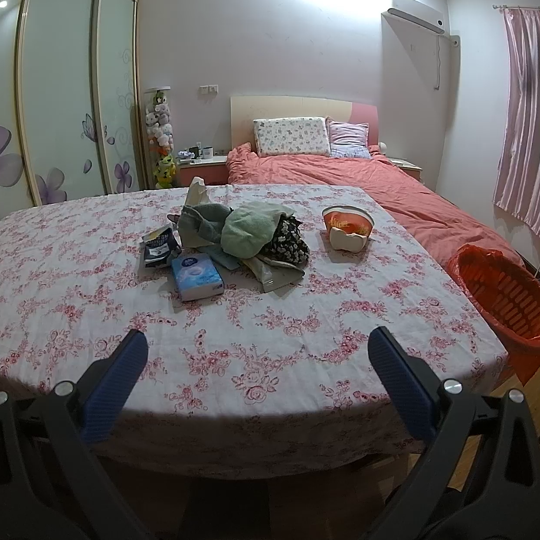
[request] What's the depth of the pink-and-white floral bedspread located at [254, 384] in this frame? Use centimetres.
[reply] approximately 22.2 centimetres
[request] Any idea how wide the blue tissue pack is? Use centimetres.
[reply] approximately 5.4 centimetres
[request] Looking at this photo, what's the depth of the grey-green towel cloth located at [250, 227]? Use centimetres.
[reply] approximately 34.9 centimetres
